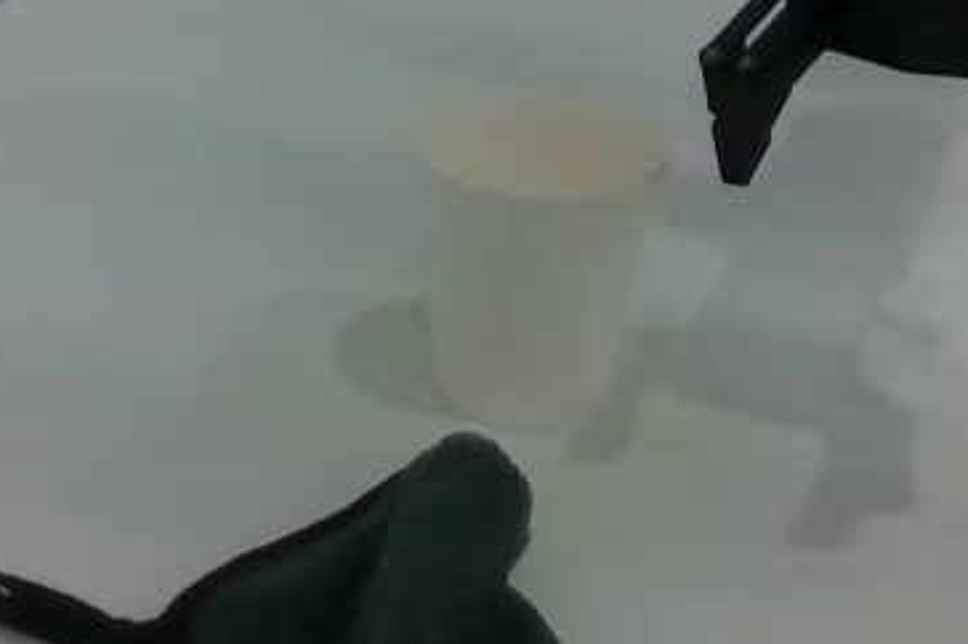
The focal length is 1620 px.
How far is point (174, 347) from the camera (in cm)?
50.7
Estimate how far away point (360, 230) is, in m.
0.578
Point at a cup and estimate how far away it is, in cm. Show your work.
Position in the image: (495, 328)
Edge pixels: (549, 99), (549, 427)
Apparent span = 427 - 99 = 328 px
Physical span ≈ 9.8 cm
Distance from the camera = focal length * physical span / apparent span = 1620 * 9.8 / 328 = 48.4 cm
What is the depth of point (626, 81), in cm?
70.7
